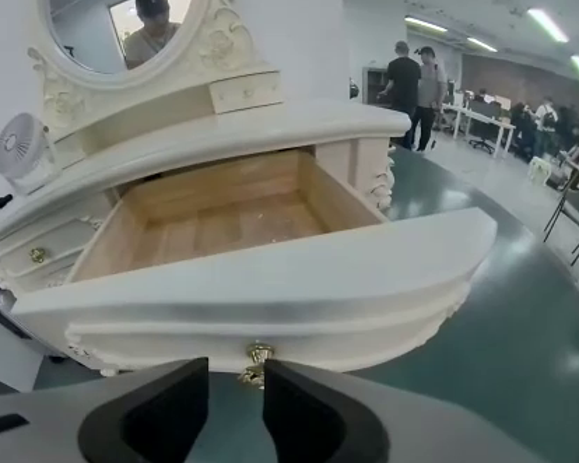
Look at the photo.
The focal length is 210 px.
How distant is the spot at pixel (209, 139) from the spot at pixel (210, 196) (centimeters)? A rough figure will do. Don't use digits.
Thirteen centimetres.

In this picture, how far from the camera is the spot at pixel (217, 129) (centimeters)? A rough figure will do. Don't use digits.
Thirty centimetres.

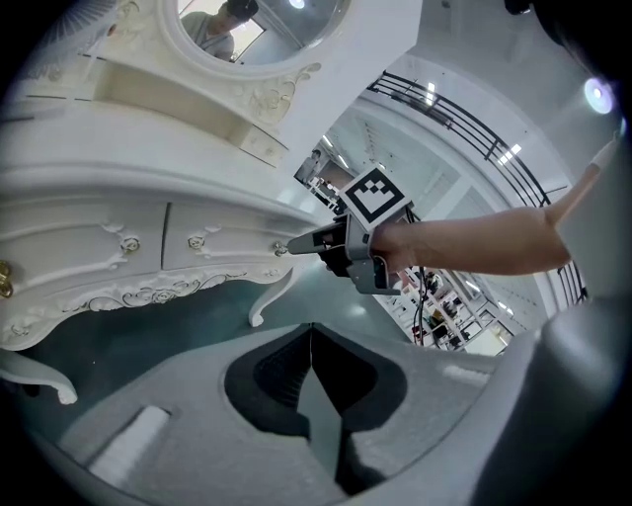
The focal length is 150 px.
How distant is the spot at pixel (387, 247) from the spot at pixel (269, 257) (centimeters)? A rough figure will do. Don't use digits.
Twenty-five centimetres.

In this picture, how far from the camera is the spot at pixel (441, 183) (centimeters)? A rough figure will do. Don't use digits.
Two hundred twenty-six centimetres.

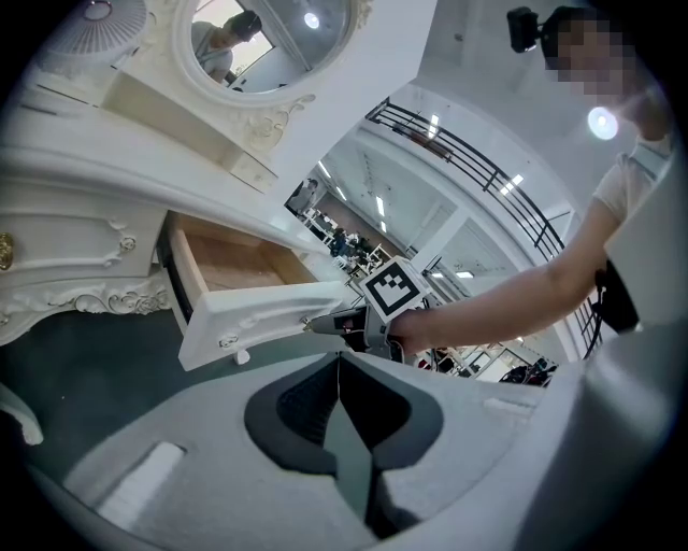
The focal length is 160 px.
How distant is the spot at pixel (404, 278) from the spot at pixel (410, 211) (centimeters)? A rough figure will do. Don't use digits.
Four hundred twenty centimetres.

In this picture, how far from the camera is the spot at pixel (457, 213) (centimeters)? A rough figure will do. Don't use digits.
Two hundred nine centimetres.

